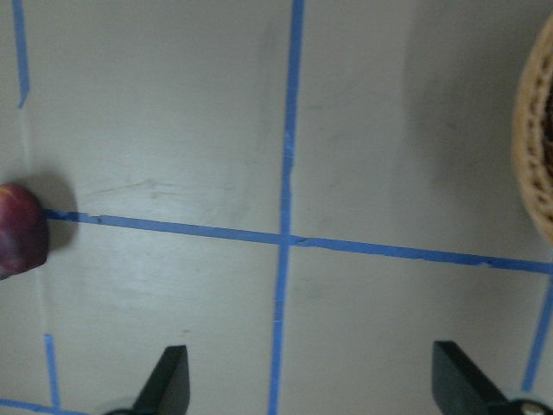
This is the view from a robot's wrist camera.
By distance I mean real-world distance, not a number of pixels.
The direct distance between the spot at pixel (484, 216) and the spot at pixel (334, 15) works out to 21 centimeters.
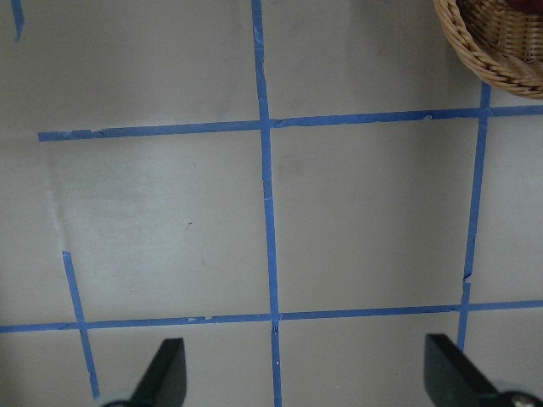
The direct distance between the spot at pixel (419, 113) and the spot at pixel (230, 244) works out to 26 centimeters.
